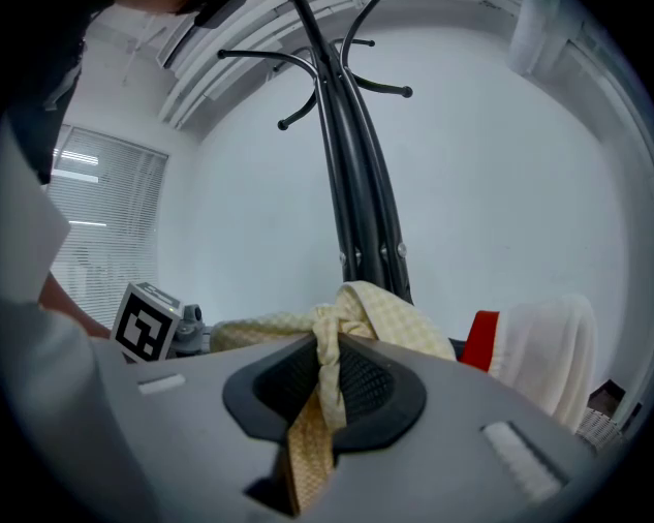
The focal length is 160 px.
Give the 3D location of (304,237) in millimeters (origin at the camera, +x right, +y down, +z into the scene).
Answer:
(-93, -99, 629)

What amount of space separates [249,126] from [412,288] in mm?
1375

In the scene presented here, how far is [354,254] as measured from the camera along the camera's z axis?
13.0 centimetres

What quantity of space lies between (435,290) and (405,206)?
0.963 ft

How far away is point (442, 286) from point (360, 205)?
0.47 meters

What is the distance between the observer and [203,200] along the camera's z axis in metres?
1.04

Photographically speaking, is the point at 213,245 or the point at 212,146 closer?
the point at 213,245

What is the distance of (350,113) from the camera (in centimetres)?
12.2

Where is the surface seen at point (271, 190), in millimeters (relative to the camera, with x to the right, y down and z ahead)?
(-277, -348, 710)

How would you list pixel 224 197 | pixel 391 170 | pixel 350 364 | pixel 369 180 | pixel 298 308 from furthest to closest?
1. pixel 224 197
2. pixel 298 308
3. pixel 391 170
4. pixel 369 180
5. pixel 350 364

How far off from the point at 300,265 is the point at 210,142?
5.357 ft

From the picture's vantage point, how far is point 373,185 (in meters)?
0.12

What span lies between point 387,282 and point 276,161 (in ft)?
2.77

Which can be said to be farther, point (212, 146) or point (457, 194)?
point (212, 146)

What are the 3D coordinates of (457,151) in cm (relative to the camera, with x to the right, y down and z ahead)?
(45.7, -38.5, 37.9)

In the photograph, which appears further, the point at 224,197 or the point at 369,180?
the point at 224,197

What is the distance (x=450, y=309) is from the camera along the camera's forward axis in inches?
16.26

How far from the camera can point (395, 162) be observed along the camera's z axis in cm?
47.6

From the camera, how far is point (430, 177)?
0.43 meters

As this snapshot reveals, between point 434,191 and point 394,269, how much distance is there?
0.49 m

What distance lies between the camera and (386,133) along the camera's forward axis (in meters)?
0.48

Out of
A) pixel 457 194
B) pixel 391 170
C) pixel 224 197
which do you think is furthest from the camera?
pixel 224 197

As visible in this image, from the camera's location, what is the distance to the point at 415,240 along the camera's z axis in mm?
461
